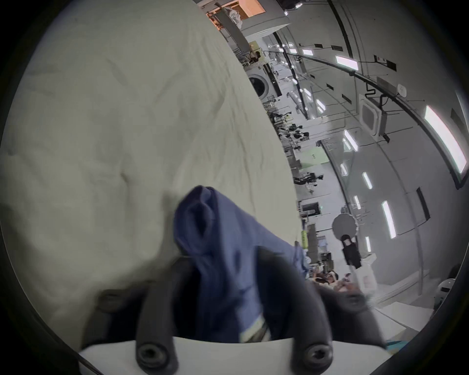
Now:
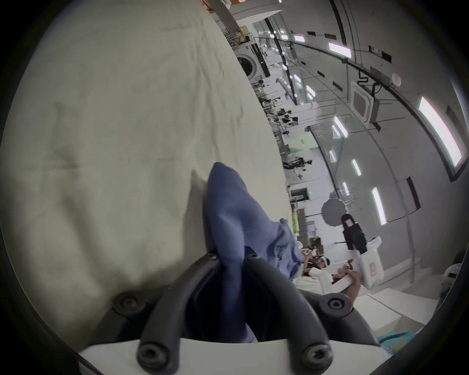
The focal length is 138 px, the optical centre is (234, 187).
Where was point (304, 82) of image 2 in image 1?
[314, 96]
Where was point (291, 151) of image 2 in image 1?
[303, 167]
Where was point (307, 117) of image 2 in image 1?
[318, 131]
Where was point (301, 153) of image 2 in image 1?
[313, 168]
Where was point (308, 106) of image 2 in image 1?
[319, 120]
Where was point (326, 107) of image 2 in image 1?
[336, 121]
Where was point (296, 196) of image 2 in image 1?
[307, 211]
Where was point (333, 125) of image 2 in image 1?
[343, 138]
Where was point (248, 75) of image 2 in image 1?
[260, 94]
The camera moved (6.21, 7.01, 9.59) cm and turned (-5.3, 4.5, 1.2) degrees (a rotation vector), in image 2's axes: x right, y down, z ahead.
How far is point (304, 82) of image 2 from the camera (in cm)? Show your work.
Same point in image 1: (314, 96)
Lens distortion: too large to triangulate
Depth ≈ 606.0 cm
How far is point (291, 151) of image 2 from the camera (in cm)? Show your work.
Same point in image 1: (303, 167)
Lens distortion: too large to triangulate
Depth ≈ 531.1 cm
